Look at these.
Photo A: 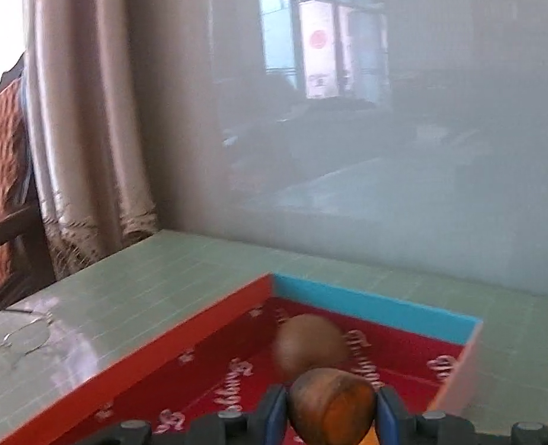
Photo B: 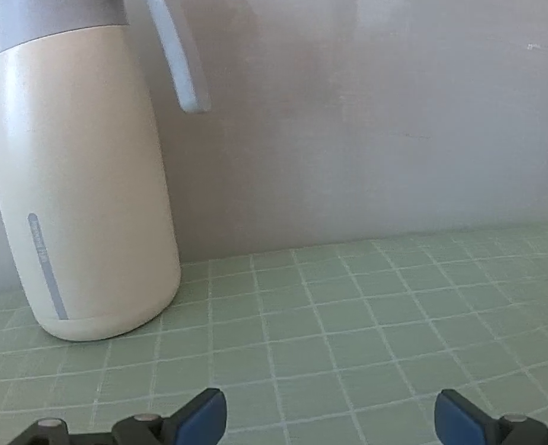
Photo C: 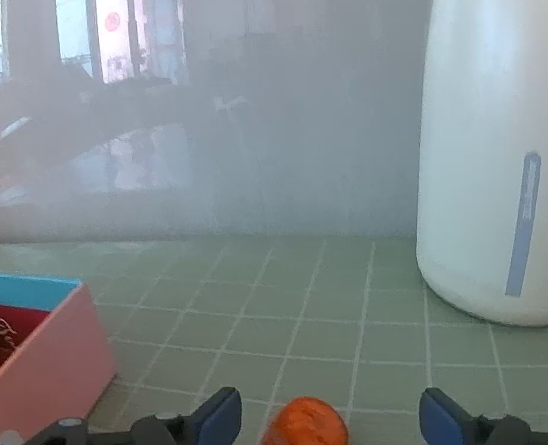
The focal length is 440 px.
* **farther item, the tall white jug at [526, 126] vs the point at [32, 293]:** the point at [32, 293]
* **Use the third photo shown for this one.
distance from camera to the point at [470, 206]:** 208 millimeters
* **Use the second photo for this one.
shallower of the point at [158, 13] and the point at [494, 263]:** the point at [158, 13]
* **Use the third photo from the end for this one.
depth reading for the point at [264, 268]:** 492 millimeters
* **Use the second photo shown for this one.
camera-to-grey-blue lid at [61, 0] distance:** 227 millimeters
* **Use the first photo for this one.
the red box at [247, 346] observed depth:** 319 millimeters
